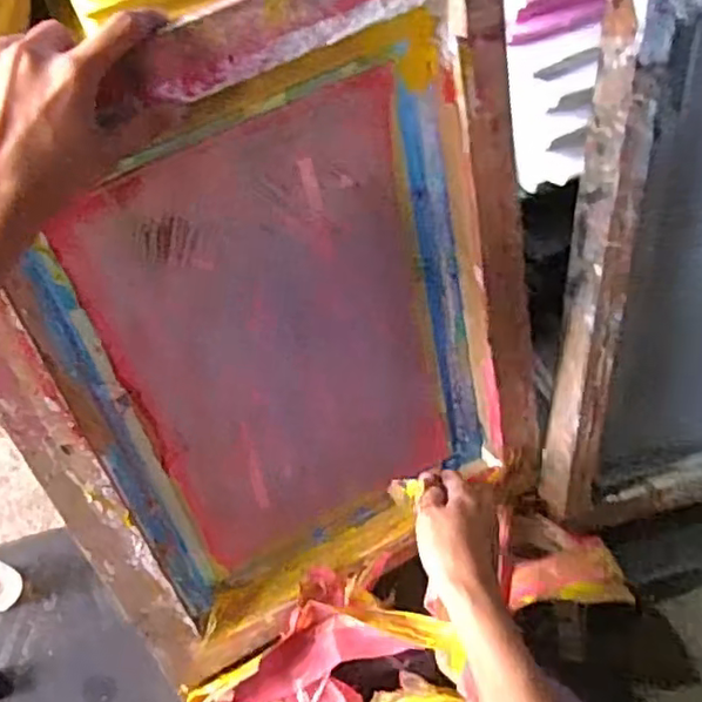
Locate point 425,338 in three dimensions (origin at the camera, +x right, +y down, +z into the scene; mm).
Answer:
(56, -10, 566)

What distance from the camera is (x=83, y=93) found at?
30.6 centimetres

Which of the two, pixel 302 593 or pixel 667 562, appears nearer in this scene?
pixel 302 593

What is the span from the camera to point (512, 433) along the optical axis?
0.619 m

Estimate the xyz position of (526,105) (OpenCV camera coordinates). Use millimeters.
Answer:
(136, -197, 584)

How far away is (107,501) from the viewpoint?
443 millimetres

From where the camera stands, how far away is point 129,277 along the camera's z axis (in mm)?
414

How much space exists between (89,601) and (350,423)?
0.286 meters

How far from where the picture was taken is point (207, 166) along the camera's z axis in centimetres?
40.9

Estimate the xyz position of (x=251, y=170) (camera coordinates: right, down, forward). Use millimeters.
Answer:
(-63, -112, 426)

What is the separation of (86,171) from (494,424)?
0.406 m

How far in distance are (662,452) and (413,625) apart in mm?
318

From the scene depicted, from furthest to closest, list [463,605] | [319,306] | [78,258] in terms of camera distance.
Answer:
[319,306], [463,605], [78,258]

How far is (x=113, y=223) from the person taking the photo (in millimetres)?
393

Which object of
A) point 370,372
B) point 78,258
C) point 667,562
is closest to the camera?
point 78,258

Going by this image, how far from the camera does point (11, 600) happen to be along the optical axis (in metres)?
0.589

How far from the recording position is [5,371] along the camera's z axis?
36.8cm

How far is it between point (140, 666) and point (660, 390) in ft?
1.745

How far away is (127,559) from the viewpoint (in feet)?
1.566

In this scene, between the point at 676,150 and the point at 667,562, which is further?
the point at 667,562

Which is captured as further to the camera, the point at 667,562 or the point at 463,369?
the point at 667,562

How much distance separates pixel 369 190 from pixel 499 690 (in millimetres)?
311

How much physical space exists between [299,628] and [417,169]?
0.372 meters
